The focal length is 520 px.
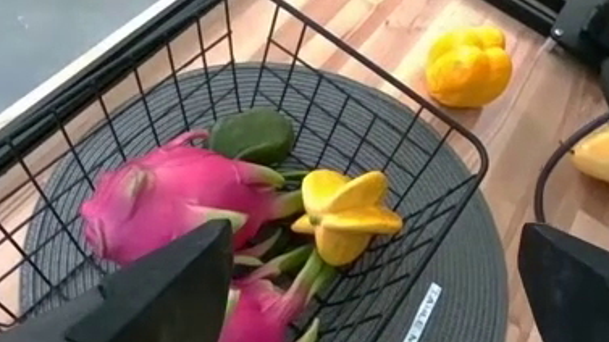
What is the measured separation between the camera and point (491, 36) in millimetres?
480

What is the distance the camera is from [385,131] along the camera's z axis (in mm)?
493

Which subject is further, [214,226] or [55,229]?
[55,229]

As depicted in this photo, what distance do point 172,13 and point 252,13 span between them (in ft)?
0.265

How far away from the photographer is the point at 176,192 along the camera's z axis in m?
0.334

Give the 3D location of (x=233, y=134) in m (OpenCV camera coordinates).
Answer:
(-0.056, -0.029, 0.419)

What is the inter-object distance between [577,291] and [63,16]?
189.8 cm

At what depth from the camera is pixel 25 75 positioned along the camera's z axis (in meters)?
1.584

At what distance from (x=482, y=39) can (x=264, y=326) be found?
1.083 ft

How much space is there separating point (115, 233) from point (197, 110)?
16.2 cm

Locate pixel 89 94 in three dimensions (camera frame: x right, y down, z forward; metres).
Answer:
(-0.182, -0.066, 0.455)

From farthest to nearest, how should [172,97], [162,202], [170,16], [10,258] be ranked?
[170,16] → [172,97] → [10,258] → [162,202]

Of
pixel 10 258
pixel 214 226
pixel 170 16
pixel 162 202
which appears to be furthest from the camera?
pixel 170 16

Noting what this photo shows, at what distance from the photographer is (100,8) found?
69.38 inches

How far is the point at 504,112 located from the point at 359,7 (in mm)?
196

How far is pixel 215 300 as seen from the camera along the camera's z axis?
0.095m

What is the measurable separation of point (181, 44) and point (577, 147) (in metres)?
0.401

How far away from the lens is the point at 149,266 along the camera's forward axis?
8.3 centimetres

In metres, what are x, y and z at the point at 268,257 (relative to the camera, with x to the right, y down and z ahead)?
(-0.025, 0.062, 0.381)

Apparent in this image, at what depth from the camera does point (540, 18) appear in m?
0.597

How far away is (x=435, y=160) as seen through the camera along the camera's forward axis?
485 mm

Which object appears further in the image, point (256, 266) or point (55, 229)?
point (55, 229)
